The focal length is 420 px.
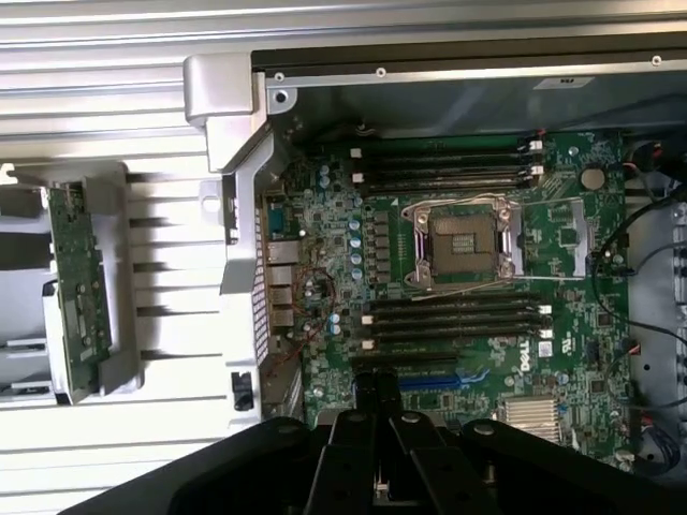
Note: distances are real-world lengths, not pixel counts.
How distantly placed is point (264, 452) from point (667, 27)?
17.72 inches

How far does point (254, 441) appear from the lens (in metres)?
0.10

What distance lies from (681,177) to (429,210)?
0.667 feet

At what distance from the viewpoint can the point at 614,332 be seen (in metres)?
0.36

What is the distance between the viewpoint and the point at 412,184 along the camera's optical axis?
0.35 metres

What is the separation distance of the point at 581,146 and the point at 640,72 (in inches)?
5.95

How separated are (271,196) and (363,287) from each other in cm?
10.7

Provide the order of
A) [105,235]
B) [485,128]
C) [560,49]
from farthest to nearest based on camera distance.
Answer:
[105,235] → [485,128] → [560,49]

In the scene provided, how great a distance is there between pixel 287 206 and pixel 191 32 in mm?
175

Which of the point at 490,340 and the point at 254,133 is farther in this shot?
the point at 490,340

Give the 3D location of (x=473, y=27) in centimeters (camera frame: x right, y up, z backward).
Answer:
(11.2, 20.1, -35.8)

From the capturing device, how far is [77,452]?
1.241 ft

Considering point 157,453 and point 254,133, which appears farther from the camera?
point 157,453

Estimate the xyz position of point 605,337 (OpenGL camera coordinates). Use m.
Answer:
(0.227, -0.065, -0.360)

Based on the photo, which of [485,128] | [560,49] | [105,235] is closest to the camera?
[560,49]

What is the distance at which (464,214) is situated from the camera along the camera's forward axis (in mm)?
355

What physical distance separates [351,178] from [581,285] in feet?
0.71

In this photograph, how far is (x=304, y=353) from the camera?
360 mm

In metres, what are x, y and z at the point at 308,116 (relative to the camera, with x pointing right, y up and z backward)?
(-0.022, 0.094, -0.271)

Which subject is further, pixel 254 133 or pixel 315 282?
pixel 315 282

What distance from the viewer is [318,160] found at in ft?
1.16

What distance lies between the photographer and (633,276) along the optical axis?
0.36 m

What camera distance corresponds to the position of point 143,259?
0.37 m
